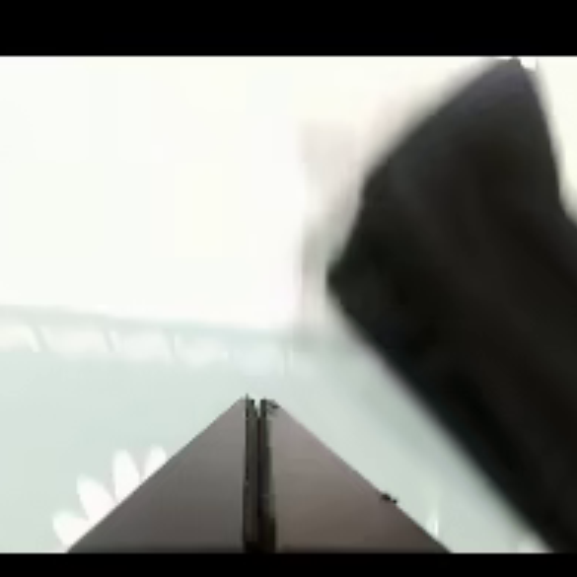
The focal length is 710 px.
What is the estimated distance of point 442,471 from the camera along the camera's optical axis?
456mm

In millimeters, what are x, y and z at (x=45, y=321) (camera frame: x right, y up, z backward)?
(-122, -16, -354)

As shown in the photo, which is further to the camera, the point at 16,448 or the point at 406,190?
the point at 406,190

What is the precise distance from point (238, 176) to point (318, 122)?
0.212ft

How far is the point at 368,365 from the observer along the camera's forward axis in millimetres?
439

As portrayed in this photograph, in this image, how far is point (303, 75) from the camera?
0.432m

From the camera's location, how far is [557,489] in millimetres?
481

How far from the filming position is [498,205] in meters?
0.482

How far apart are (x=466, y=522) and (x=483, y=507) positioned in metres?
0.017

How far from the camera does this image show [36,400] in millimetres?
349

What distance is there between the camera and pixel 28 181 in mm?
355

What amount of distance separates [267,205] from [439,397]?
16.7 centimetres

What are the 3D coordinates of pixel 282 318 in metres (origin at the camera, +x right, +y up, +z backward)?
(-0.003, -0.017, -0.415)

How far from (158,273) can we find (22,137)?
0.096 metres

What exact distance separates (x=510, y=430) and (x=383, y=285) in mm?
131

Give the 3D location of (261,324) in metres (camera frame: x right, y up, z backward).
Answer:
(-0.015, -0.020, -0.408)

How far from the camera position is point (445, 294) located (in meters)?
0.453

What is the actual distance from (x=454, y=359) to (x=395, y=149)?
13.9cm

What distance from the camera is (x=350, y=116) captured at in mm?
446

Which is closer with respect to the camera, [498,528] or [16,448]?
[16,448]
